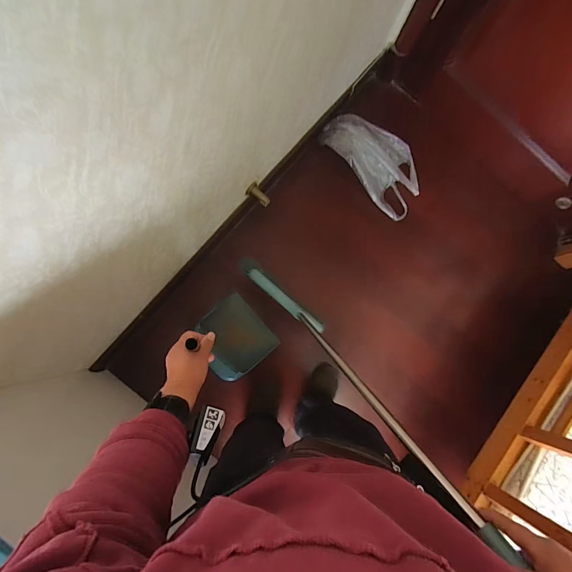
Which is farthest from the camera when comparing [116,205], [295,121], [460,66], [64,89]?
[460,66]

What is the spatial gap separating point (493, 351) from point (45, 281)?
5.240 ft

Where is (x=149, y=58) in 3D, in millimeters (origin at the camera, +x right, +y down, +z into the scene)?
(-163, -272, 404)

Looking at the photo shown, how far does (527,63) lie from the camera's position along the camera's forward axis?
3.532ft

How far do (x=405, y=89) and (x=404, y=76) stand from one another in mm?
50

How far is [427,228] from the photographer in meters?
1.26

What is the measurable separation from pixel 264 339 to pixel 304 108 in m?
0.72

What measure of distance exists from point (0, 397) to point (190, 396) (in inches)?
16.75

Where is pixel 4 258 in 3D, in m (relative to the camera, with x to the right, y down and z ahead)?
(-0.355, -0.035, 0.427)

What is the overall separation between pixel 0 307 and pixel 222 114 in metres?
0.48

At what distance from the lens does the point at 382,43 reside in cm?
122.5

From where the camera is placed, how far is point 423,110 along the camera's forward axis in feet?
4.42

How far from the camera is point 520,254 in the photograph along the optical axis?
4.451 ft

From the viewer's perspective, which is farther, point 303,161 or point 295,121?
point 303,161

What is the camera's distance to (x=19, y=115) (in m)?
0.32

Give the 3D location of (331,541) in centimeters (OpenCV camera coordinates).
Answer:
(2.6, 14.6, 19.3)

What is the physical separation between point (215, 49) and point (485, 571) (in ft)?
2.10

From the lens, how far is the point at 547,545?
12.58 inches

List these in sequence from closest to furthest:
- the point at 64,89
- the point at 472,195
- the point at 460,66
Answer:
the point at 64,89, the point at 460,66, the point at 472,195

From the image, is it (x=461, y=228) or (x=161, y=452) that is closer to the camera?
(x=161, y=452)

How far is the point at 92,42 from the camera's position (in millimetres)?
335

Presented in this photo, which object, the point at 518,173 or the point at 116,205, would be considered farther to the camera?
the point at 518,173

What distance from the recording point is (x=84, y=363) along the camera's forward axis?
900 mm
